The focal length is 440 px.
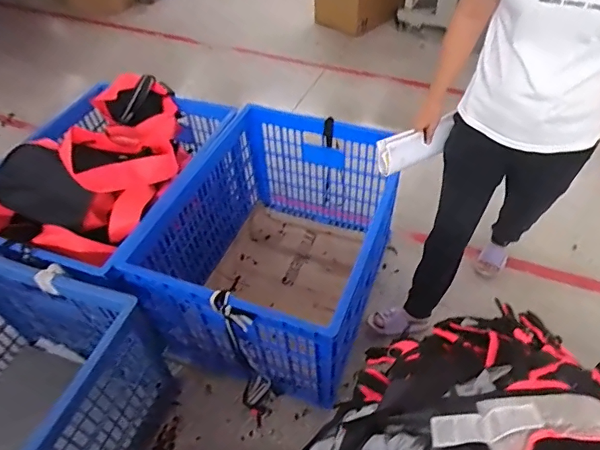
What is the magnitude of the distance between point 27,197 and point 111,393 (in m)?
0.581

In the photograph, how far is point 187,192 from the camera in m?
1.382

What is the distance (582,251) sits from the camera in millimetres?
1744

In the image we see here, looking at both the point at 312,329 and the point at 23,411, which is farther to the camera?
the point at 23,411

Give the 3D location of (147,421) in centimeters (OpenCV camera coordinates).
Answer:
(-45.4, 58.7, 132.7)

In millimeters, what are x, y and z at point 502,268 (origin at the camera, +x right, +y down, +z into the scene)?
(783, 166, 1670)

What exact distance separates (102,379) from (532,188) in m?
1.254

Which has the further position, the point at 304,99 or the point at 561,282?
the point at 304,99

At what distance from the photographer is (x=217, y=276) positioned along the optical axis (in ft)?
5.454

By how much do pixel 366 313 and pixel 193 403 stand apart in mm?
662

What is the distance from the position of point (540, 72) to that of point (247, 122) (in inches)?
38.31

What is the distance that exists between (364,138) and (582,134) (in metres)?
0.713

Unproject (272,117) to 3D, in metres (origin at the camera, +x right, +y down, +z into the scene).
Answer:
(-0.097, -0.390, 1.642)

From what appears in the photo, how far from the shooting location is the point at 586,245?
174.0 centimetres

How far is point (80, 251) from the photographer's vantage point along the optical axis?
1.269 m

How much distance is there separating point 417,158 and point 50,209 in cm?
107.3

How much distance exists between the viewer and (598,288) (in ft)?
5.257

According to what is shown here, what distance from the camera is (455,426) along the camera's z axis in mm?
532

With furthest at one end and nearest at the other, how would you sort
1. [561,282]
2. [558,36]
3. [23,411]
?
[561,282] > [23,411] > [558,36]

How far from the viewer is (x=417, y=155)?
1252 millimetres

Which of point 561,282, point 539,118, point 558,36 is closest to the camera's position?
point 558,36

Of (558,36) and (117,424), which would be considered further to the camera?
(117,424)

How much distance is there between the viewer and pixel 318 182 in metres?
1.804
